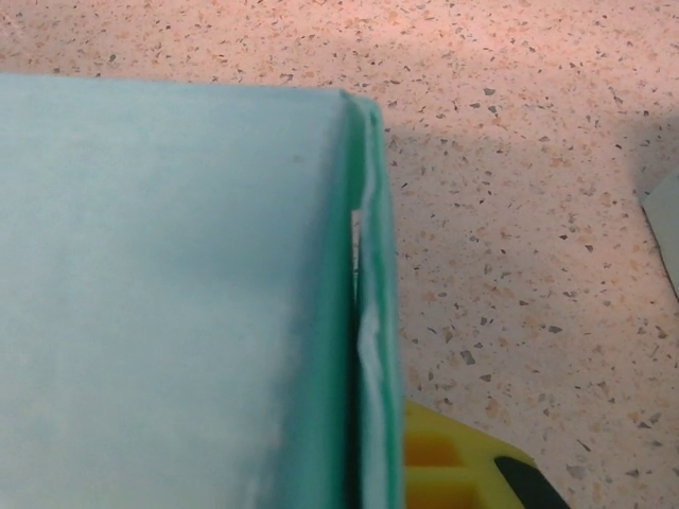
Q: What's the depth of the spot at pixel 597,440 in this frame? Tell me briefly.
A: The estimated depth of the spot at pixel 597,440 from the camera is 11.4 centimetres.
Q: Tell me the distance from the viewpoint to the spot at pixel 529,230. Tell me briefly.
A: The range from the camera to the spot at pixel 529,230 is 14.0 centimetres.
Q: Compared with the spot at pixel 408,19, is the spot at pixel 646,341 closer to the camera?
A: yes
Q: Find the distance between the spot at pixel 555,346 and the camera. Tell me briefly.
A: Measured from the camera, the spot at pixel 555,346 is 12.5 centimetres away.
